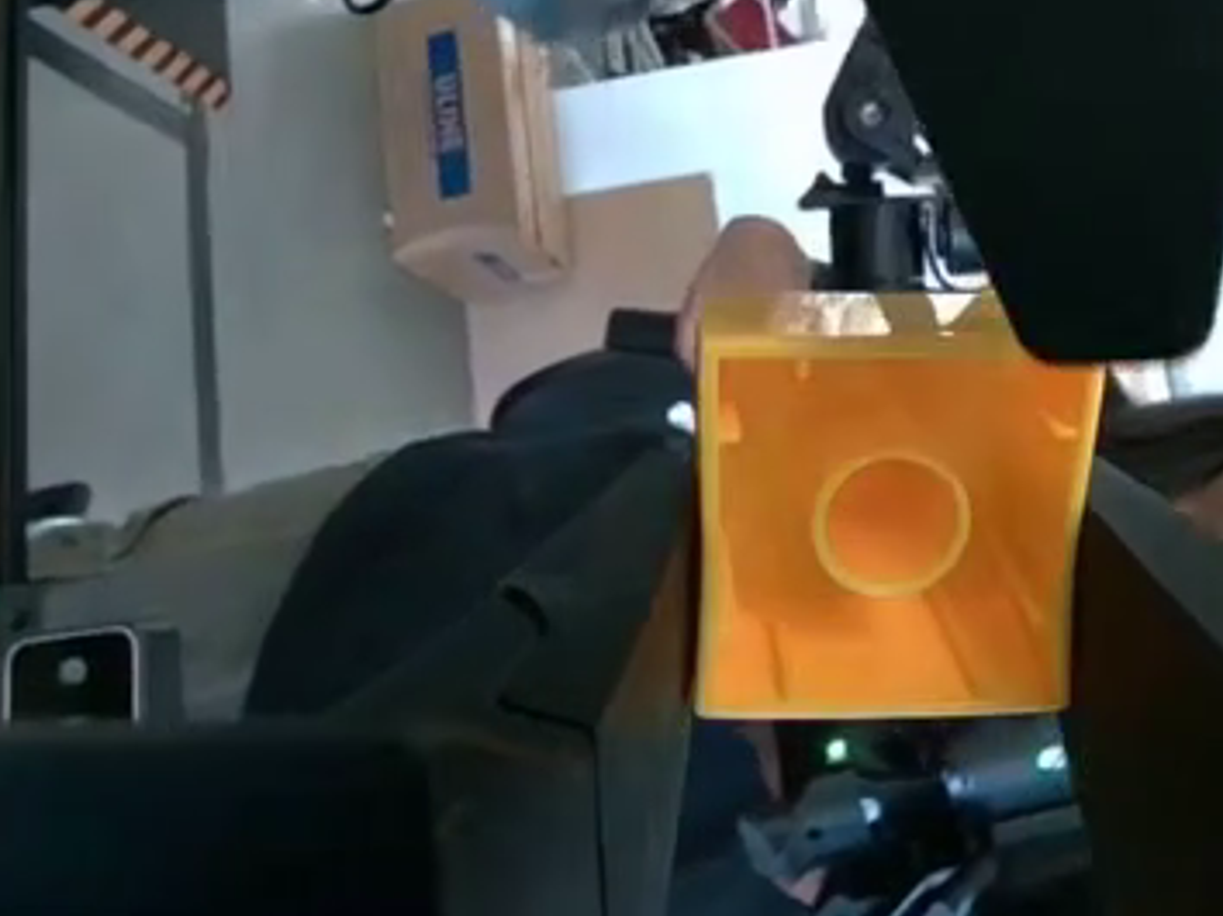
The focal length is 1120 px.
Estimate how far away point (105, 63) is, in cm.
177.0
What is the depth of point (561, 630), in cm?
6.9
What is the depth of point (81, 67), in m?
1.707
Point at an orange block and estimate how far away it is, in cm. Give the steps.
Pixel: (893, 440)
Edges: (896, 712), (900, 300)
Size in pixels = sqrt((900 - 896)^2 + (712 - 300)^2) = 412 px
Actual size: about 3.4 cm
Depth = focal length * actual size / size in pixels = 1120 * 3.4 / 412 = 9.2 cm
